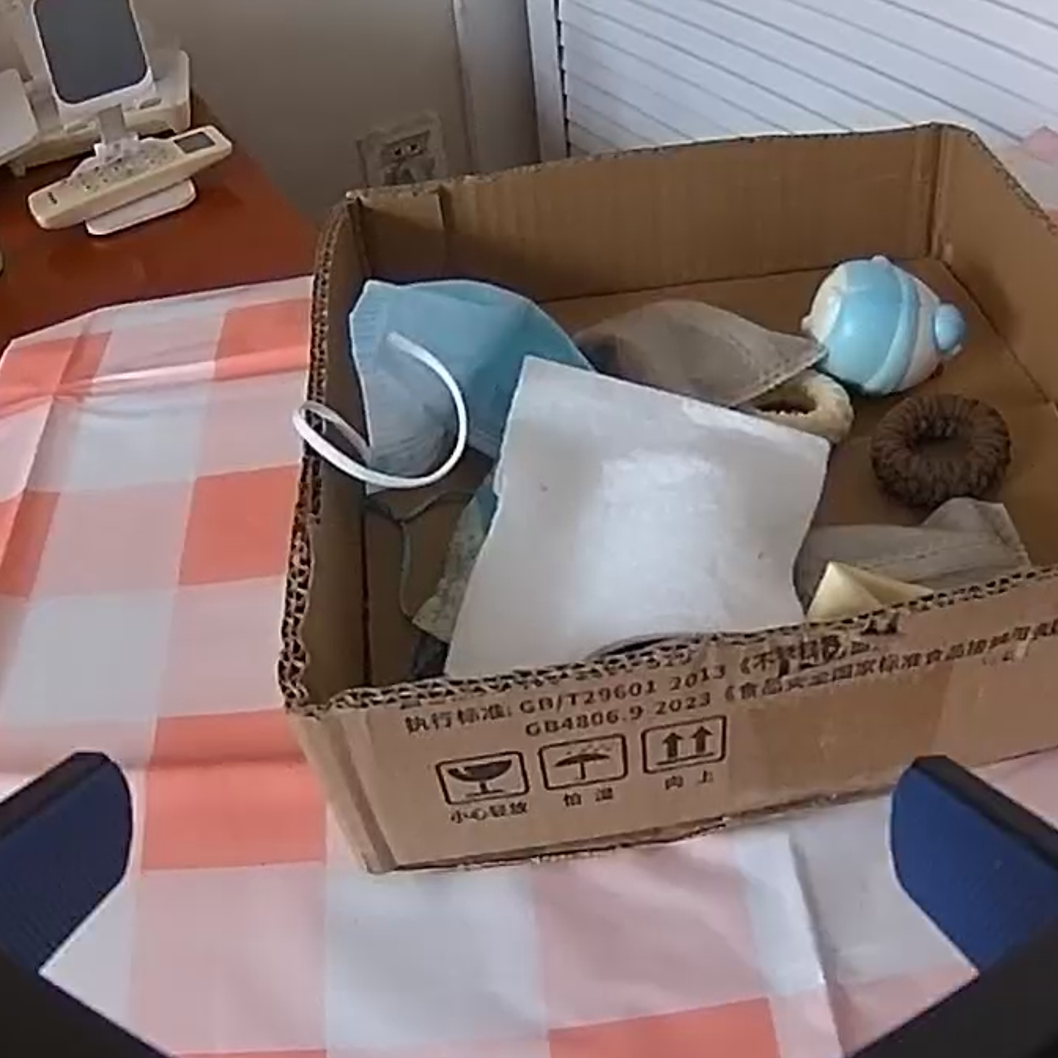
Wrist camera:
Query: A curtain drawn sideways across the camera's view hides the blue face mask sooner than the blue round toy. Was it drawn from the left or right?
Result: left
Query: After a vertical flip (top swapped with bottom), which half of the image would the blue round toy be in, right or left?
Result: right
